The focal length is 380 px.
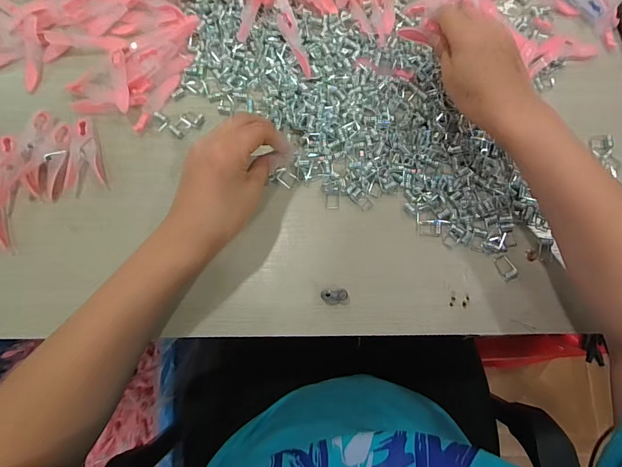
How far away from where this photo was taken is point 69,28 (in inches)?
16.64

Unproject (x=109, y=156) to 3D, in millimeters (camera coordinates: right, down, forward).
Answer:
(-199, -76, 392)

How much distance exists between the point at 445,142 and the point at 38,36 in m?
0.435

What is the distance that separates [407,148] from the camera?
0.378 meters

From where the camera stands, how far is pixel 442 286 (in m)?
0.354

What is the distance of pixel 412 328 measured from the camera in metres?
0.346

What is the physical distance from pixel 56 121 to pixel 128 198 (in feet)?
0.352

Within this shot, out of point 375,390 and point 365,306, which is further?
point 375,390

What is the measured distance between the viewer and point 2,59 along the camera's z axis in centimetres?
41.6

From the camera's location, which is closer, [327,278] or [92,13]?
[327,278]

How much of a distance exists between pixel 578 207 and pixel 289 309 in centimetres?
25.2

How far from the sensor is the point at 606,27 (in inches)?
16.15

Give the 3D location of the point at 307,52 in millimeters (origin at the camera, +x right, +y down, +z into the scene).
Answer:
(-2, -193, 408)

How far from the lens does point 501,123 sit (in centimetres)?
29.8

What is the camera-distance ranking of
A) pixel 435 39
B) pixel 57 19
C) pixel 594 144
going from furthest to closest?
pixel 57 19 > pixel 594 144 > pixel 435 39

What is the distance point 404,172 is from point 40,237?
35.4cm

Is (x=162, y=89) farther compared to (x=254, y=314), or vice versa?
(x=162, y=89)

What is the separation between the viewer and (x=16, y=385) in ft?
0.906

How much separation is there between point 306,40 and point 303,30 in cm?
1.5

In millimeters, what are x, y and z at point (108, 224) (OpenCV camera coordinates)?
(-195, -9, 383)

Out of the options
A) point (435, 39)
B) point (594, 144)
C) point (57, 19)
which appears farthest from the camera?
point (57, 19)

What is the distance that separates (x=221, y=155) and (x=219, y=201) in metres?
0.034

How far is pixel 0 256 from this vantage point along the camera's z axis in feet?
1.217
